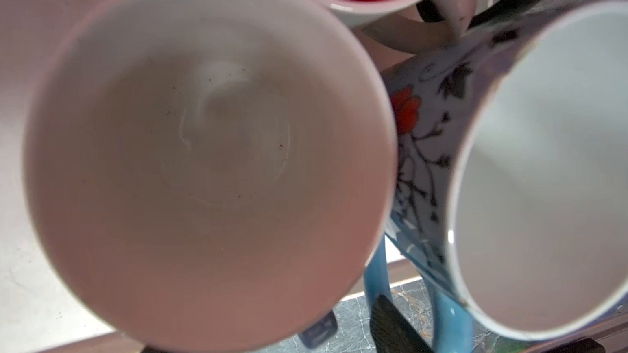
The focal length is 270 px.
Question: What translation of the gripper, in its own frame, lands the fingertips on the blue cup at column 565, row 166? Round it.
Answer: right by 4 inches; up by 2 inches; forward by 1 inch

